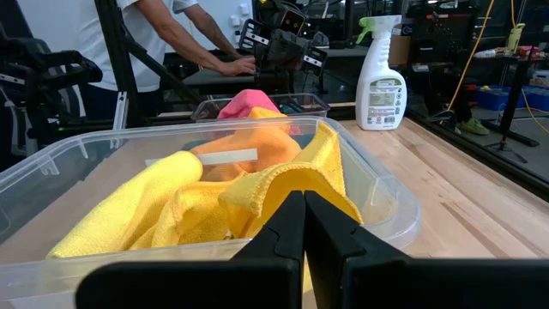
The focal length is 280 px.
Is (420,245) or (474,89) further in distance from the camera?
(474,89)

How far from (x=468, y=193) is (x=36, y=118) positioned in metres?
0.905

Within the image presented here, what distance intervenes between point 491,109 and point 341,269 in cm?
434.4

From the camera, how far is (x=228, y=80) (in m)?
1.091

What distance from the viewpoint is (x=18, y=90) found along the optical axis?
0.606 m

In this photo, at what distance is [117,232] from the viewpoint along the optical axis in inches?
6.38

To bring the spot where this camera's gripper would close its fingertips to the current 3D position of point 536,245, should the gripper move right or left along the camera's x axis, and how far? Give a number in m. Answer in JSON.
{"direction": "right", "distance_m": 0.281}

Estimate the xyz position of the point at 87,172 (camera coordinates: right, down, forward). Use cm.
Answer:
(-17.9, 1.6, 26.0)

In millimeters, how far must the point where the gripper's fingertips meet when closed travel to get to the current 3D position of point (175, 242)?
104

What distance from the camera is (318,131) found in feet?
0.843

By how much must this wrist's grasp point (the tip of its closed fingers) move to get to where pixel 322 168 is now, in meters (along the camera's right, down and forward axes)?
(0.023, -0.009, 0.098)

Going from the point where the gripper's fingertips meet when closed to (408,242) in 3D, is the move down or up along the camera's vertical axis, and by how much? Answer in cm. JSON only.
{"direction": "down", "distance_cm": 2.1}

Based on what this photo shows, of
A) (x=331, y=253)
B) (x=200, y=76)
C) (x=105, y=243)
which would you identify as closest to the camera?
(x=331, y=253)

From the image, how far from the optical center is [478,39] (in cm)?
210.0

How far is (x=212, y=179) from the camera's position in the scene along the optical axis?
0.274 m

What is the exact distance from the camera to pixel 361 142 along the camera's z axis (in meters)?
0.610

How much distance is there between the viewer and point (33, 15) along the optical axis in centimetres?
236.1

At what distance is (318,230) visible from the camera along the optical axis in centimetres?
7.9

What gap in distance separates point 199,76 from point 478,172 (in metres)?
1.066

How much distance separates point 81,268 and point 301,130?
0.205 meters

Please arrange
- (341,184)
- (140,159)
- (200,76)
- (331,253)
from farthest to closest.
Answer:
(200,76)
(140,159)
(341,184)
(331,253)

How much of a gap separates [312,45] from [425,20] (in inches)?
78.90

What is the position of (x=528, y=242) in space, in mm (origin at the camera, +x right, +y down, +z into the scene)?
(286, 99, 315)

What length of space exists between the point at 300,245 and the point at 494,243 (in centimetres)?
35.8

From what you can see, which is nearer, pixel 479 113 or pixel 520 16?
pixel 520 16

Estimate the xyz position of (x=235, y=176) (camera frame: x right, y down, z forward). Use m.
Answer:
(-0.041, 0.021, 0.275)

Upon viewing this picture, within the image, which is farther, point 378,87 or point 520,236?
point 378,87
